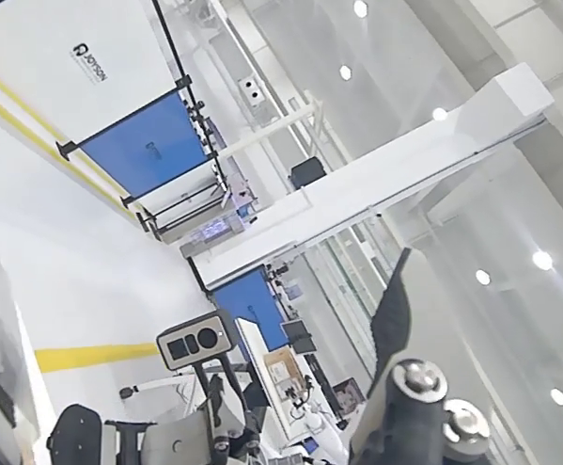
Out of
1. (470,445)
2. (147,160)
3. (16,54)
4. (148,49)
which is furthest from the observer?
(147,160)

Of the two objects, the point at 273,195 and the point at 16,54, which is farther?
the point at 273,195

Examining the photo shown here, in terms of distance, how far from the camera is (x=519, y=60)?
511.9cm

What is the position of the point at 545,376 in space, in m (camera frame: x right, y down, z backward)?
(3.306, 1.837, -6.374)

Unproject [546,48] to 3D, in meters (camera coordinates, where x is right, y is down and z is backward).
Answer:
(2.697, -1.894, -5.153)

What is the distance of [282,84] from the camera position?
6714 mm

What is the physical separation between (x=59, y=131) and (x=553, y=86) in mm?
4819

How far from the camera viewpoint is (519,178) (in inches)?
231.21

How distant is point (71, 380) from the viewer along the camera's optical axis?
1.883 meters

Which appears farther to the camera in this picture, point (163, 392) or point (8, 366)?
point (163, 392)

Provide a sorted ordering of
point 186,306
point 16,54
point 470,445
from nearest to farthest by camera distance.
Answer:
point 470,445
point 16,54
point 186,306

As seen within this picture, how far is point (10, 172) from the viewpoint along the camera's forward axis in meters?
2.126

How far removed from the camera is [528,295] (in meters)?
6.289

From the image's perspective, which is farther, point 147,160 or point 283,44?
point 283,44

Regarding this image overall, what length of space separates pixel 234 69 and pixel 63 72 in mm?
4070

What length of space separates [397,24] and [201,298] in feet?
13.822

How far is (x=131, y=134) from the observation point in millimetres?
3249

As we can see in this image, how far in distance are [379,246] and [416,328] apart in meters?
6.936

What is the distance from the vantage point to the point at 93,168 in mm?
3472

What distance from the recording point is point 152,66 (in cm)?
284.2

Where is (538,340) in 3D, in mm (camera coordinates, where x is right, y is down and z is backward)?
(3246, 1388, -6464)

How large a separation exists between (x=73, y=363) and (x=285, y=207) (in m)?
4.184

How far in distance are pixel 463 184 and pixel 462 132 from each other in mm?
1137
